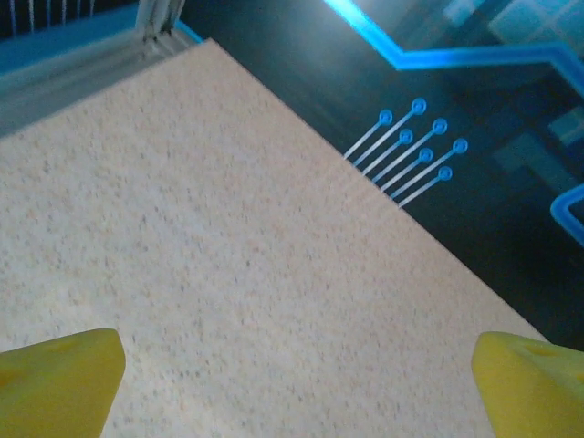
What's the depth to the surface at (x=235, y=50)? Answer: From the viewpoint of this photo, the surface at (x=235, y=50) is 49.2 centimeters away.
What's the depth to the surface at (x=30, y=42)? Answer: From the viewpoint of this photo, the surface at (x=30, y=42) is 36.1 centimeters away.
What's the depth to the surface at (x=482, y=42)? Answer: From the viewpoint of this photo, the surface at (x=482, y=42) is 37.0 centimeters away.
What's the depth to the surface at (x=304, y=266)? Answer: From the viewpoint of this photo, the surface at (x=304, y=266) is 38.4 centimeters away.
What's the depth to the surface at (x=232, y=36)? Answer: From the viewpoint of this photo, the surface at (x=232, y=36) is 48.1 centimeters away.
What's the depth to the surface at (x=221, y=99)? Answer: From the viewpoint of this photo, the surface at (x=221, y=99) is 44.3 centimeters away.
